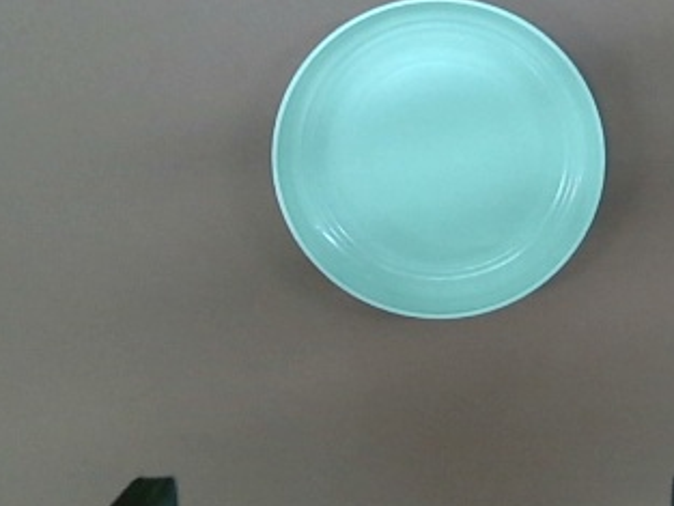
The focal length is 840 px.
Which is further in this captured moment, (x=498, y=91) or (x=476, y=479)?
(x=476, y=479)

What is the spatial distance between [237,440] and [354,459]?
80 mm

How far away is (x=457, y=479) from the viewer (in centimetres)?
59.3

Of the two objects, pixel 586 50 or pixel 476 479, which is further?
pixel 476 479

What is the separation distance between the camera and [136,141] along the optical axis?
21.14 inches

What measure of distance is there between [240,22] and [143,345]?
0.22 meters

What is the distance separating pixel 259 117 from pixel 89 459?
10.68 inches

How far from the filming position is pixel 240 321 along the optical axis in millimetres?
570

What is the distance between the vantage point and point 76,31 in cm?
51.8

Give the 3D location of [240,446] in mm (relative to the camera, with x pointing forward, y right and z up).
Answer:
(603, -63, -131)

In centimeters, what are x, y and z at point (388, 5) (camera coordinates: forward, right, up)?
(46.5, 2.9, 14.0)

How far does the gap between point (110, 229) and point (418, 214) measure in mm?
195

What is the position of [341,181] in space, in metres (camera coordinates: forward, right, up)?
(0.525, 0.004, 0.045)

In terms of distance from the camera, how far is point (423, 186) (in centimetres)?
52.0

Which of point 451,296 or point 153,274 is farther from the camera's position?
point 153,274

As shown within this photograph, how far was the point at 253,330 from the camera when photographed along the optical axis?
572 mm

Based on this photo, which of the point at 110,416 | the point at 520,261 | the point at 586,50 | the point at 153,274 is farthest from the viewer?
the point at 110,416

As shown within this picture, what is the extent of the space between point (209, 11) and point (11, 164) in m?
0.16

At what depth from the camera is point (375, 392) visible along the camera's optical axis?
577mm

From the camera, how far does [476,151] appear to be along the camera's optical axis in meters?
0.51

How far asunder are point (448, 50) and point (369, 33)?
4.9cm

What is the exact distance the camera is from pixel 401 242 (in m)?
0.53

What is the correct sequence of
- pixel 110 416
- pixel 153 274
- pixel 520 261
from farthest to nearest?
pixel 110 416, pixel 153 274, pixel 520 261
